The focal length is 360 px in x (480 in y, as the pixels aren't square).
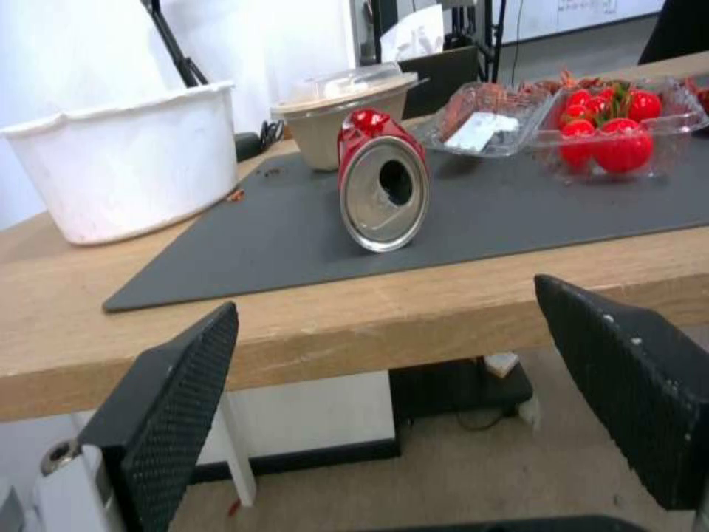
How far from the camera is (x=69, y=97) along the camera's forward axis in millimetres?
772

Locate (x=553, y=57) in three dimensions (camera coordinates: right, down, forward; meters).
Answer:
(1.399, -1.105, 2.512)

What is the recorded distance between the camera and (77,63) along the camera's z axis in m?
0.75

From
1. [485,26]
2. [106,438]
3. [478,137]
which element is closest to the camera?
[106,438]

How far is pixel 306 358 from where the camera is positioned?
17.9cm

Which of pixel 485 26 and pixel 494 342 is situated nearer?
pixel 494 342

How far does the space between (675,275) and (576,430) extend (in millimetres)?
1074

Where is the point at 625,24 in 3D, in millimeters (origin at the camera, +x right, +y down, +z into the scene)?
(1850, -1238, 2437)

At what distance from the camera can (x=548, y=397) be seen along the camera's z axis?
3.782 feet

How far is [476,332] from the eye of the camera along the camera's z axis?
6.69 inches

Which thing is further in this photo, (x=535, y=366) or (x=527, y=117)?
(x=535, y=366)

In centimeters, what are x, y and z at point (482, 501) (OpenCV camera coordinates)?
(33.4, 45.4, 92.9)

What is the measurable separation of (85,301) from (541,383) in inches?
50.23

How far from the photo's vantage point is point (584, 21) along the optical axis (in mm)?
2318

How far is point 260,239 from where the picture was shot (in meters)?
0.29

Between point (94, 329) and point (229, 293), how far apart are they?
3.25 inches

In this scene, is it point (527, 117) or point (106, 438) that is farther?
point (527, 117)

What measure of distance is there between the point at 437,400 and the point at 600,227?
99.5 centimetres

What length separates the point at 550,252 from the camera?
194 mm

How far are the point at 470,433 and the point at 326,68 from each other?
2.875ft

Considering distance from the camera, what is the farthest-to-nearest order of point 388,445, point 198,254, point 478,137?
point 388,445 → point 478,137 → point 198,254

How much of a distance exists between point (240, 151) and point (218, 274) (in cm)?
41.8

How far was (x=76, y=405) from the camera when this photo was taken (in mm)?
194
